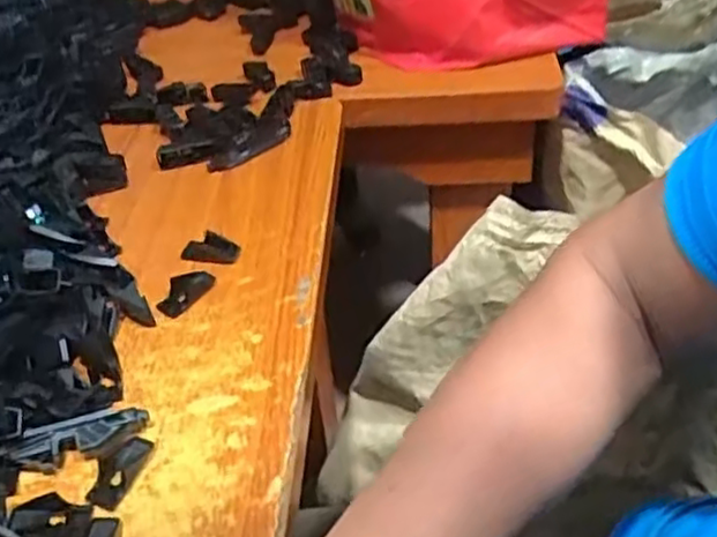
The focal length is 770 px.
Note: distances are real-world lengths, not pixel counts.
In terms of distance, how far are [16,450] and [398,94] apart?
18.90 inches

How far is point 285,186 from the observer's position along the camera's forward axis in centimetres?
61.8

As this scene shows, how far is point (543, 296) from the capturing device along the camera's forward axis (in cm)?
36.0

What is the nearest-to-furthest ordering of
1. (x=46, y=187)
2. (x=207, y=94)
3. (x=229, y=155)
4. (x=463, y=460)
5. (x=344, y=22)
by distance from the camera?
(x=463, y=460), (x=46, y=187), (x=229, y=155), (x=207, y=94), (x=344, y=22)

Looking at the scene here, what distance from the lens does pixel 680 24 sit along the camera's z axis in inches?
36.09

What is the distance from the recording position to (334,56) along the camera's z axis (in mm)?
781

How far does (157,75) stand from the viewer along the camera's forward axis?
0.762 meters

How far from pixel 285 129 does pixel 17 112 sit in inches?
9.95

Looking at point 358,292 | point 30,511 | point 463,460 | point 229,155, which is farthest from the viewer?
point 358,292

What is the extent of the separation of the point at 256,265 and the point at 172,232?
0.077m

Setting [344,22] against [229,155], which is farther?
[344,22]

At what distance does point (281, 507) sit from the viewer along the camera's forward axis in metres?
0.385

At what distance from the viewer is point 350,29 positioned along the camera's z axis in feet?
2.596

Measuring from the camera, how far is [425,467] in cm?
31.8

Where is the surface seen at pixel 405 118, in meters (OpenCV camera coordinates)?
(0.045, -0.142, 0.729)

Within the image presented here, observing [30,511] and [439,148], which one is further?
[439,148]

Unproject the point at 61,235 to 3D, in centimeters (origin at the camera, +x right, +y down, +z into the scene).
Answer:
(-20.6, -2.3, 52.1)

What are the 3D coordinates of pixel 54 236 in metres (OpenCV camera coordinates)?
(-0.209, -0.022, 0.516)

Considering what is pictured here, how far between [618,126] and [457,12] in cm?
18.8

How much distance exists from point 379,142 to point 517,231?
29.1cm

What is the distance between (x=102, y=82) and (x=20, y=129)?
0.408 ft

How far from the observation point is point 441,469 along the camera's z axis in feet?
1.039

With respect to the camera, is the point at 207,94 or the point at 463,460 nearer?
the point at 463,460
